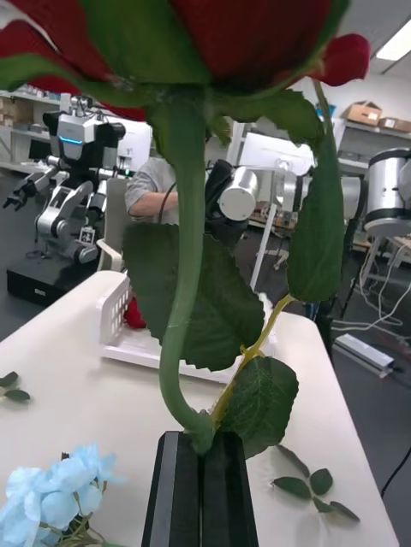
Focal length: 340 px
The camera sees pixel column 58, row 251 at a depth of 8 ft.
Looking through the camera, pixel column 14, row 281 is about 7 ft away.
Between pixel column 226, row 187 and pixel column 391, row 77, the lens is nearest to pixel column 226, row 187.
